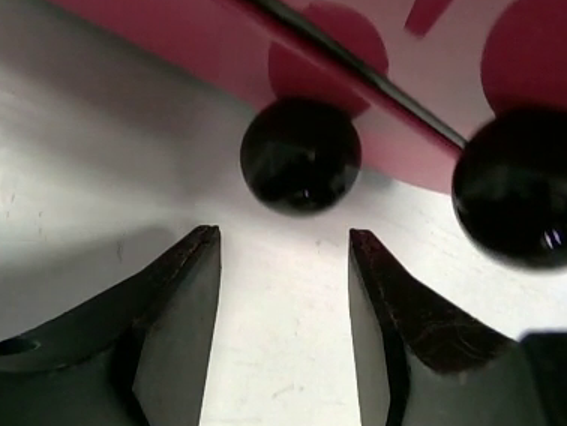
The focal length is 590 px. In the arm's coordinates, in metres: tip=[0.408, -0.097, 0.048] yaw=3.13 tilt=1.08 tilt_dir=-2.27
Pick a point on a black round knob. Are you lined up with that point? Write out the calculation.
Black round knob: at (302, 152)
Where the gripper would land if it went straight down: (201, 223)
Gap right in the picture ≈ -0.007 m (measured in the arm's xy plane; from this camera angle, the point appears right of the landing spot)
Gap up in the picture ≈ 0.024 m
Picture right, in the arm's axes = (cos(yaw), sin(yaw)) = (cos(3.13), sin(3.13)) = (-1.000, 0.012)
Picture up, in the arm's axes = (-sin(yaw), cos(yaw)) = (-0.012, -1.000)
Move = gap right * picture right + gap up * picture up = -0.007 * (-1.000, 0.012) + 0.024 * (-0.012, -1.000) = (0.007, -0.024) m
Target = tip + move = (0.408, -0.097) + (0.007, -0.024) = (0.415, -0.121) m
Distance to move = sqrt(0.007^2 + (-0.024)^2) = 0.025 m
Lined up (within 0.02 m)? 0.025 >= 0.02, so no
